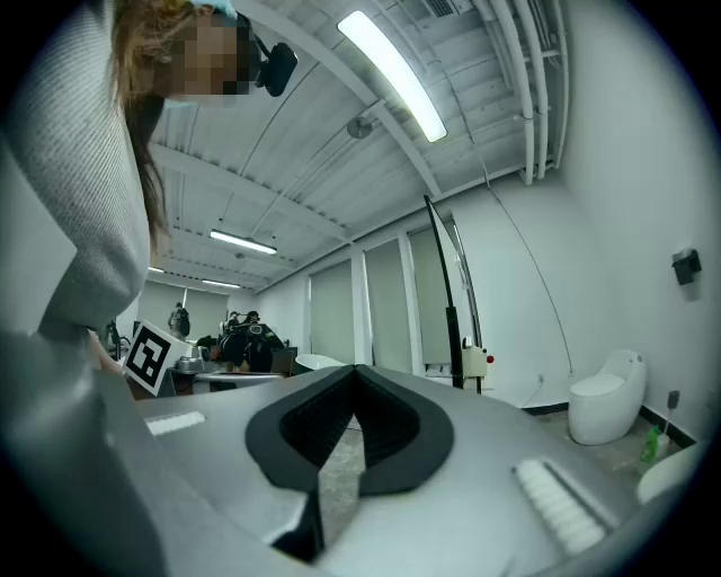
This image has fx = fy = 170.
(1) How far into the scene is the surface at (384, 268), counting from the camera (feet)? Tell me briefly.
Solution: It's about 9 feet away.
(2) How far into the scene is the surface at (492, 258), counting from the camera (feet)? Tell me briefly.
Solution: It's about 5 feet away.
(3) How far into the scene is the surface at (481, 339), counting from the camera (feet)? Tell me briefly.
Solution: It's about 5 feet away.
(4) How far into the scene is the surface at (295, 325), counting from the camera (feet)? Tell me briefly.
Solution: It's about 13 feet away.
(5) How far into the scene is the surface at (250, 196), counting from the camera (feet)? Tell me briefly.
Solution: It's about 6 feet away.
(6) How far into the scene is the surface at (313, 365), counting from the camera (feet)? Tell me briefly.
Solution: It's about 8 feet away.
